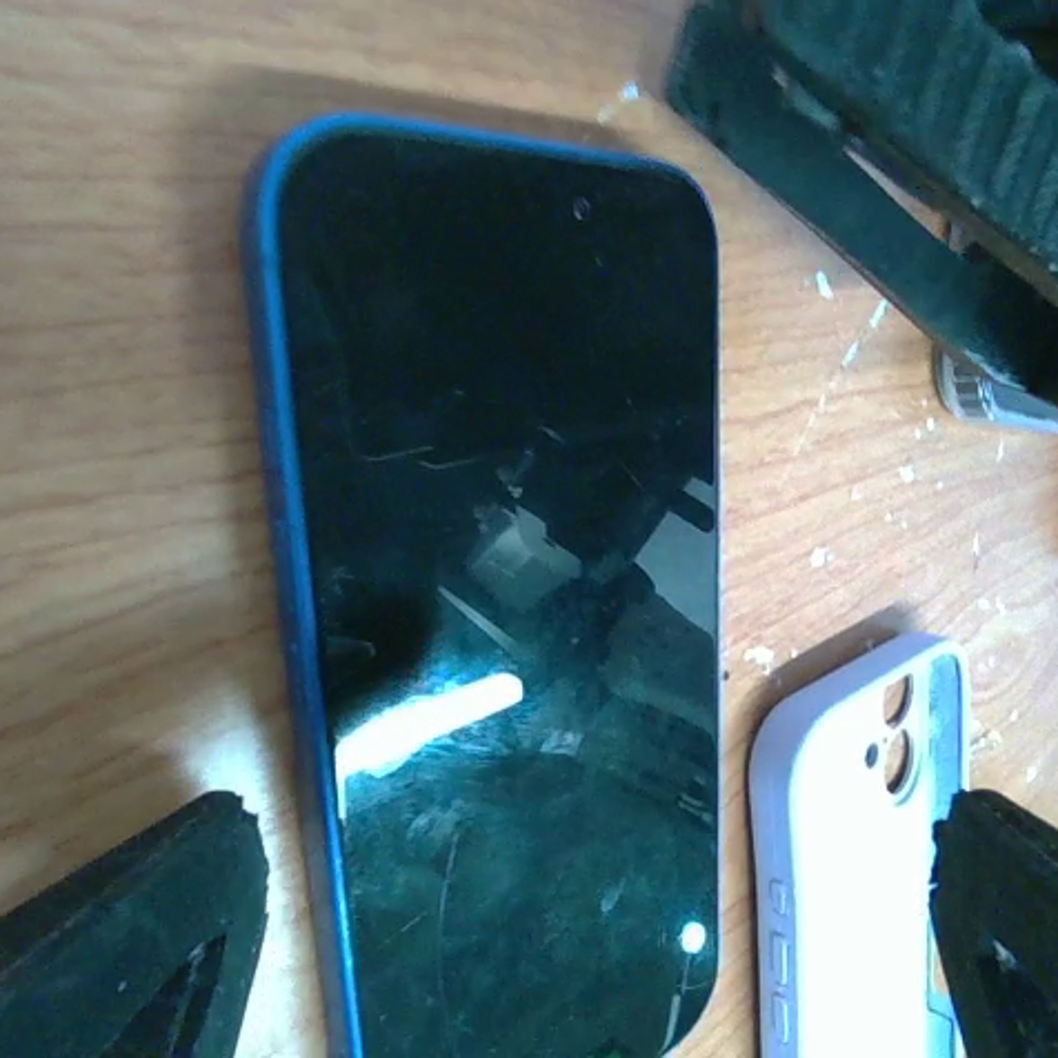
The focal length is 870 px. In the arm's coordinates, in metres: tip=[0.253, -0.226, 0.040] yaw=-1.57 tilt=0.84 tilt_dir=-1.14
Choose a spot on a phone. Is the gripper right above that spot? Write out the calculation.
Phone: pixel (487, 307)
Spot straight below the gripper: (465, 782)
Error right in the image ~ 0.003 m
Error up in the image ~ 0.060 m
Image right, in the arm's axes = (cos(yaw), sin(yaw)) = (cos(-1.57), sin(-1.57)) = (0.001, -1.000)
Image up, in the arm's axes = (-sin(yaw), cos(yaw)) = (1.000, 0.001)
Move = error right * image right + error up * image up = 0.003 * (0.001, -1.000) + 0.060 * (1.000, 0.001) = (0.060, -0.003) m
New position = tip + move = (0.253, -0.226) + (0.060, -0.003) = (0.313, -0.229) m
Distance to move = sqrt(0.060**2 + (-0.003)**2) = 0.060 m
Lined up (within 0.02 m)? 0.060 >= 0.02, so no
